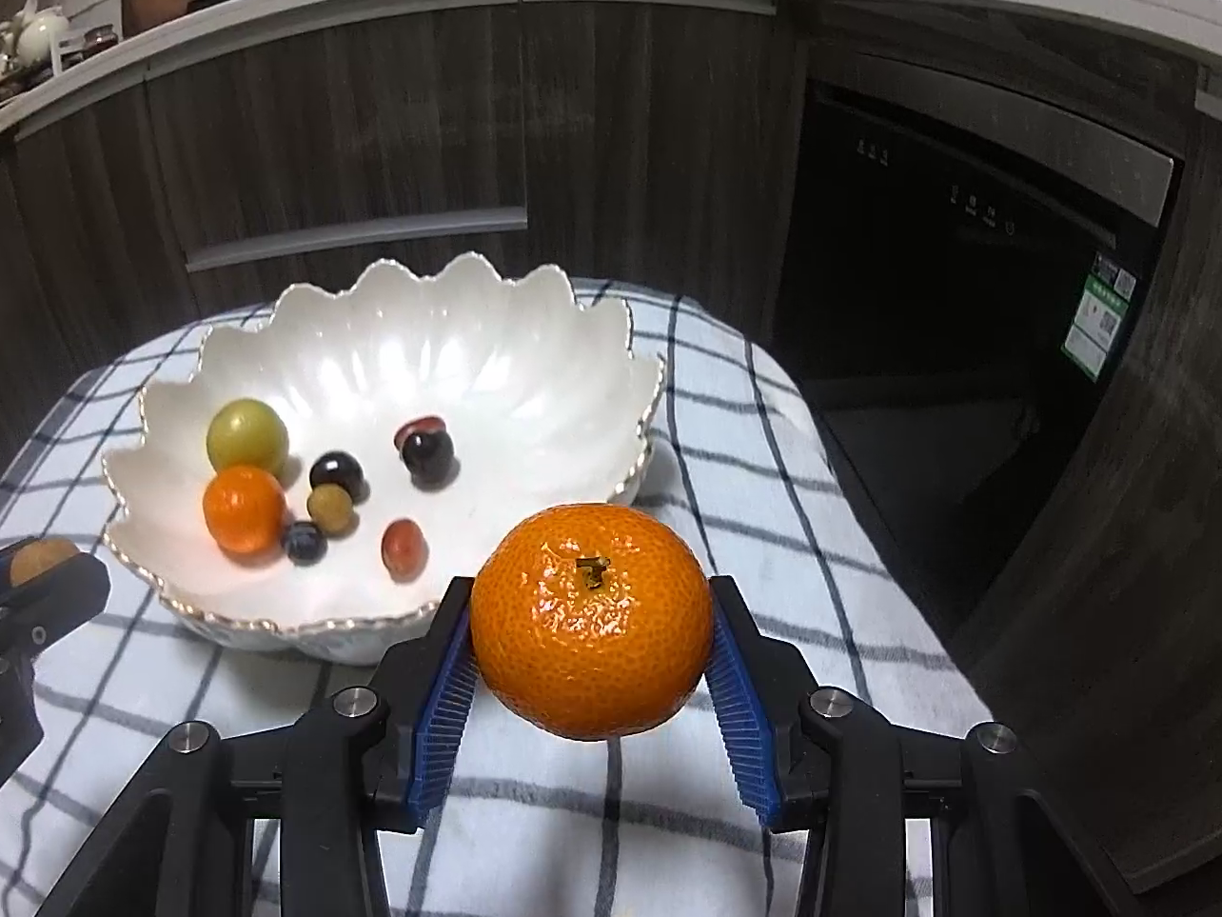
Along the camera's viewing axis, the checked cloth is 15 centimeters out.
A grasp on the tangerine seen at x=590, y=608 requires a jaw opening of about 4 centimeters.
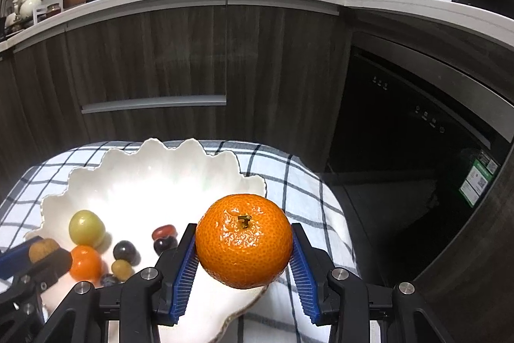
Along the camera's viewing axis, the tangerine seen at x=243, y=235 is 9 centimeters out.
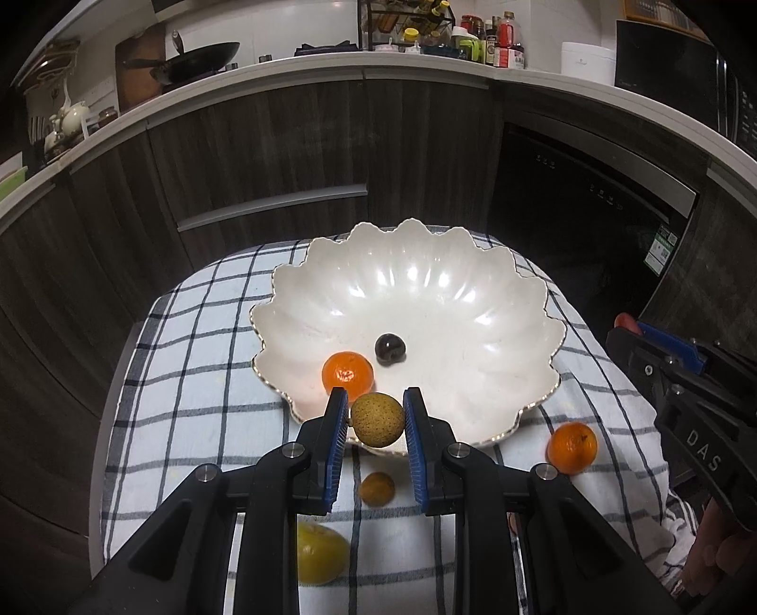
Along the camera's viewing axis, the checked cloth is 24 centimeters out.
